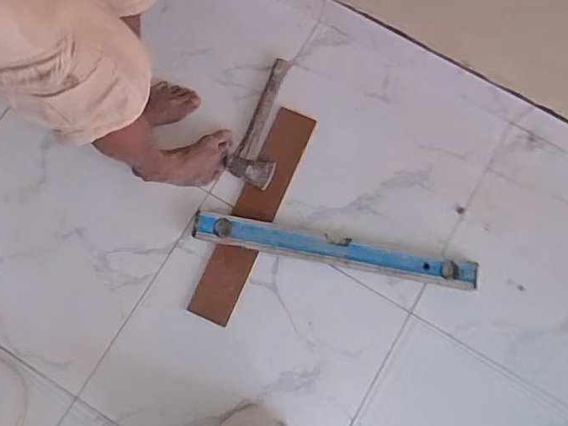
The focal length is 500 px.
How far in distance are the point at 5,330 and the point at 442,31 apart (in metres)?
1.064

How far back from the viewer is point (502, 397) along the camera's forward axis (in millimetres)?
1020

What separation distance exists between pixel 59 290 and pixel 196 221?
313 mm

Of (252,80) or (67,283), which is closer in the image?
(67,283)

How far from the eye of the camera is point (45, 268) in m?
1.004

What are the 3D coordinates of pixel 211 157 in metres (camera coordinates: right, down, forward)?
(-0.153, -0.116, 1.035)

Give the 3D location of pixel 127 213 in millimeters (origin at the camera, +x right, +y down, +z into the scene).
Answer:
(-333, 1, 1035)

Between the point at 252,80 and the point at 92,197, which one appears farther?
the point at 252,80

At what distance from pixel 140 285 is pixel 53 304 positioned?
18.0 cm

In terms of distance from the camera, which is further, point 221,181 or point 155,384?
point 221,181

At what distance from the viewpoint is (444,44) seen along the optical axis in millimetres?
1021

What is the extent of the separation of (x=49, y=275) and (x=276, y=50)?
710 millimetres

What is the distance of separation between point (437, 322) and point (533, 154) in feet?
1.361

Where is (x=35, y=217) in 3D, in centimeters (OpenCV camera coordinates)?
(-53.1, 1.0, 103.0)

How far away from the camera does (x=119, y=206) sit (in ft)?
3.400

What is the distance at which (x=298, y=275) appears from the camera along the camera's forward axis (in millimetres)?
1036

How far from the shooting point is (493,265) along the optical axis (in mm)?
1042

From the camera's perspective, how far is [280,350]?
3.294 ft

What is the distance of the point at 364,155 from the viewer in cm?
110.3

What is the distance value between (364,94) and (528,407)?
0.727 m

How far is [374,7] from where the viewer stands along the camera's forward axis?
3.519ft
